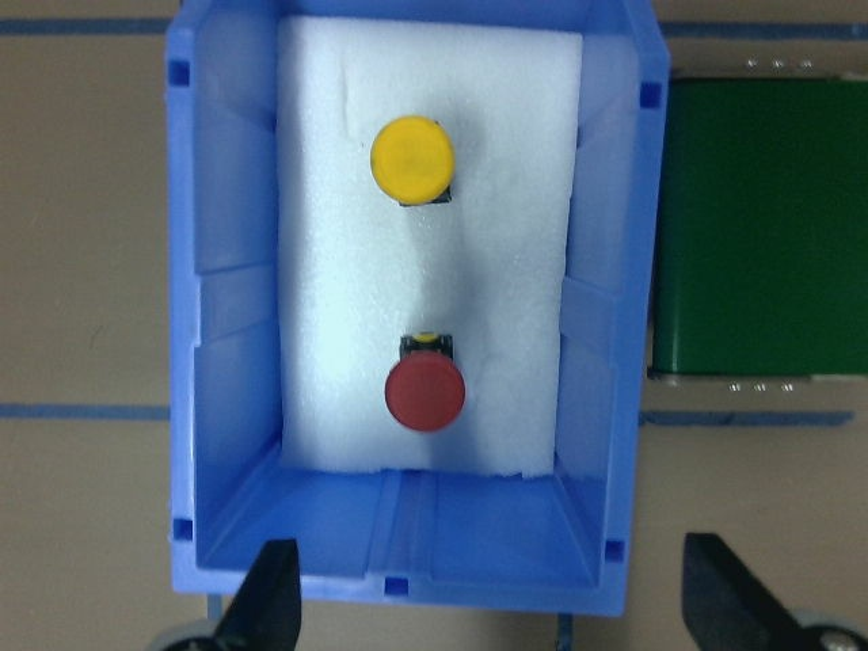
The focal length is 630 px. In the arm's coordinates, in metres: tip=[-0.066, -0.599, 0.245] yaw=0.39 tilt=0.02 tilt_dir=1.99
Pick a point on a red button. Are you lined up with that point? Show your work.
Red button: pixel (423, 385)
Going straight down, the gripper lands at: (461, 390)
Offset right in the picture ≈ -0.019 m
Offset up in the picture ≈ 0.019 m
Picture right, in the arm's axes = (cos(yaw), sin(yaw)) = (cos(0.39), sin(0.39)) = (0.925, 0.380)
Picture up, in the arm's axes = (-sin(yaw), cos(yaw)) = (-0.380, 0.925)
Move = offset right · picture right + offset up · picture up = -0.019 · (0.925, 0.380) + 0.019 · (-0.380, 0.925) = (-0.025, 0.010) m
New position = tip + move = (-0.066, -0.599) + (-0.025, 0.010) = (-0.091, -0.589) m
Length of the move = √((-0.025)² + 0.010²) = 0.027 m
Lined up (within 0.02 m)? 0.027 ≥ 0.02, so no
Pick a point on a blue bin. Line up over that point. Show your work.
Blue bin: pixel (411, 536)
Going straight down, the gripper lands at: (461, 390)
Offset right in the picture ≈ -0.027 m
Offset up in the picture ≈ -0.059 m
Picture right, in the arm's axes = (cos(yaw), sin(yaw)) = (cos(0.39), sin(0.39)) = (0.925, 0.380)
Picture up, in the arm's axes = (-sin(yaw), cos(yaw)) = (-0.380, 0.925)
Move = offset right · picture right + offset up · picture up = -0.027 · (0.925, 0.380) + (-0.059) · (-0.380, 0.925) = (-0.003, -0.065) m
New position = tip + move = (-0.066, -0.599) + (-0.003, -0.065) = (-0.069, -0.664) m
Length of the move = √((-0.003)² + (-0.065)²) = 0.065 m
Already lined up (within 0.02 m)? 0.065 ≥ 0.02, so no
